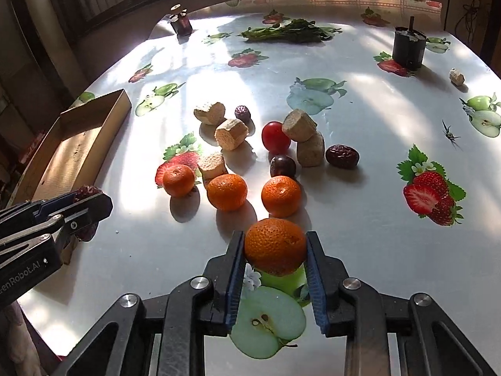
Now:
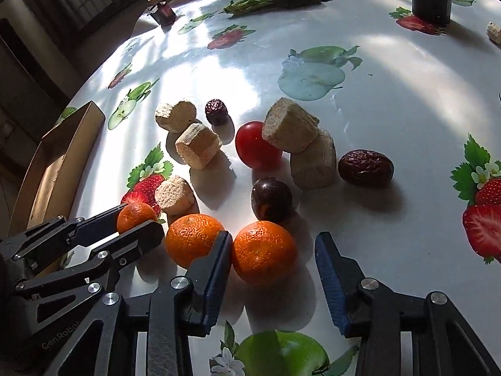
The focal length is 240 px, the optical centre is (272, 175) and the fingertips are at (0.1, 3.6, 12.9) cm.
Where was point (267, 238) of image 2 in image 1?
[285, 183]
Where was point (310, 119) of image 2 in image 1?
[312, 123]
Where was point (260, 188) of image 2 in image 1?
[277, 160]
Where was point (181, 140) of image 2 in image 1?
[223, 127]
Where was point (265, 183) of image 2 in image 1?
[280, 157]
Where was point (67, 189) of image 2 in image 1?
[98, 158]
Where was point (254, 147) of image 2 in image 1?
[274, 137]
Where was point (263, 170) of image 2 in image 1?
[277, 152]
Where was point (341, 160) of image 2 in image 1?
[327, 150]
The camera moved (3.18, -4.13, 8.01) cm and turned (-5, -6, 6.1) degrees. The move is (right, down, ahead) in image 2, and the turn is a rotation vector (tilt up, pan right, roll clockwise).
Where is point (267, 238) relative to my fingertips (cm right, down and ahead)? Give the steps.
Match in image 1: (285, 183)
Lens distortion: small
With the camera's turn undone = (285, 183) rotated by (5, 6, -6.1) degrees = (310, 159)
Disparity in y = 159 − 238 = -79 px
Pixels from centre = 159 − 175 = -16 px
Depth = (focal length × move down − pixels from centre × move ahead) / disparity = (240 × (-4.13) − (-16) × 8.01) / (-79) = (-991.2 − (-128.16)) / (-79) = -863.04 / (-79) = 10.9 cm
Right of the camera = (x − centre x) × depth / focal length = (267 − 272) × 10.9 / 240 = -0.2 cm
Down from the camera = (y − centre y) × depth / focal length = (238 − 175) × 10.9 / 240 = 2.9 cm
From the fingertips = (right, down, depth) − fingertips = (-0.2, 2.9, 10.9) − (0.1, 3.6, 12.9) = (-0.3, -0.7, -2.0) cm
Would the fingertips close on that exact spot? maybe
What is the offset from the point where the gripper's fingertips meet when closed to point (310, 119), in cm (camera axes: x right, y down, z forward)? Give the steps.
Match in image 1: (312, 123)
Lens distortion: too large to triangulate
Depth ≈ 12.3 cm
Right of the camera = (x − centre x) × depth / focal length = (310 − 272) × 12.3 / 240 = 1.9 cm
Down from the camera = (y − centre y) × depth / focal length = (119 − 175) × 12.3 / 240 = -2.9 cm
From the fingertips = (right, down, depth) − fingertips = (1.9, -2.9, 12.3) − (0.1, 3.6, 12.9) = (1.8, -6.5, -0.6) cm
Would the fingertips close on that exact spot? no
